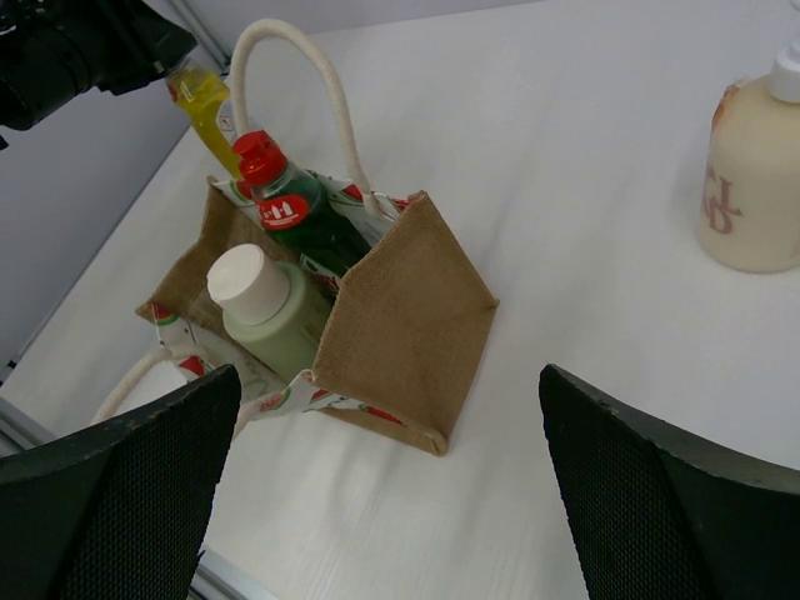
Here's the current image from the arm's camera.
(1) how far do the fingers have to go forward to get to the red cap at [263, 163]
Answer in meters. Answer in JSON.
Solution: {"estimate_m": 0.191}
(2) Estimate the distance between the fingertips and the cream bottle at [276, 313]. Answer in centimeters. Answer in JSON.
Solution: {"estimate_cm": 20.5}
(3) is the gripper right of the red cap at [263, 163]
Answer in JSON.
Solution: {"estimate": true}
